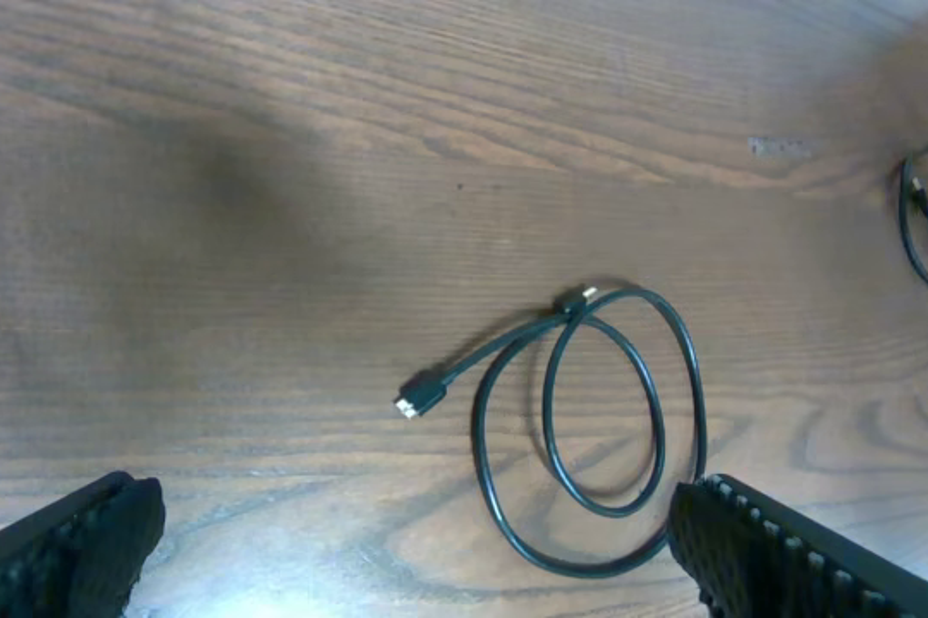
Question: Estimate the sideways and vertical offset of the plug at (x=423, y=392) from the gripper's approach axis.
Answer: right: 0.2 cm and down: 9.7 cm

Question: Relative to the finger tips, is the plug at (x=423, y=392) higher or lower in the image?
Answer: higher

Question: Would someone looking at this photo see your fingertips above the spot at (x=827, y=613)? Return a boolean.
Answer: true

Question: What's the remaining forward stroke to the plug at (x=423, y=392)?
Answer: 17.5 cm

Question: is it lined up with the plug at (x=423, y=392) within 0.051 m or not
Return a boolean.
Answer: false

